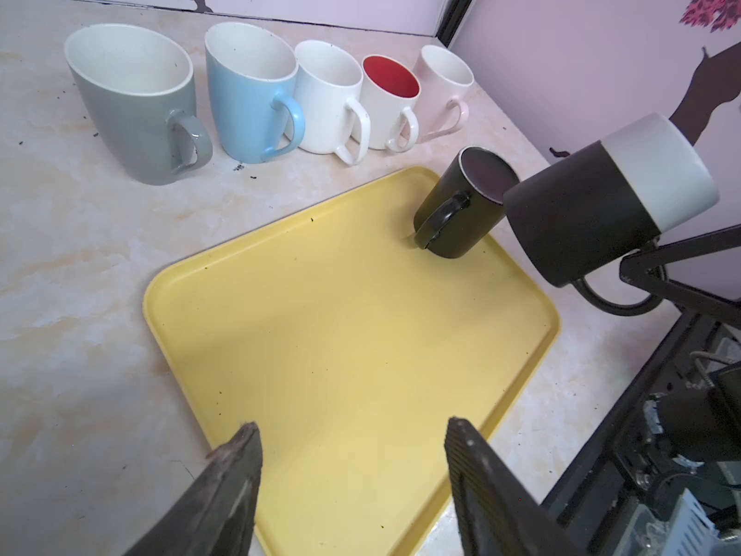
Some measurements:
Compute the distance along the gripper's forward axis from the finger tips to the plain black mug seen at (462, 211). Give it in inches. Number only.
9.4
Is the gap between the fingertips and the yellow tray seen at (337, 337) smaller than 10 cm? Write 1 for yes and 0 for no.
0
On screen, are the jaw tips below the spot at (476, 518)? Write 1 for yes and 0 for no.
0
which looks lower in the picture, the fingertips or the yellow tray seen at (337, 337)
the fingertips
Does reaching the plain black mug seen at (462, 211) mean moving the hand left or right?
right
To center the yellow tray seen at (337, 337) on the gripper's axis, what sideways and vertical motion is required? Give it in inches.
left 0.5; down 3.8
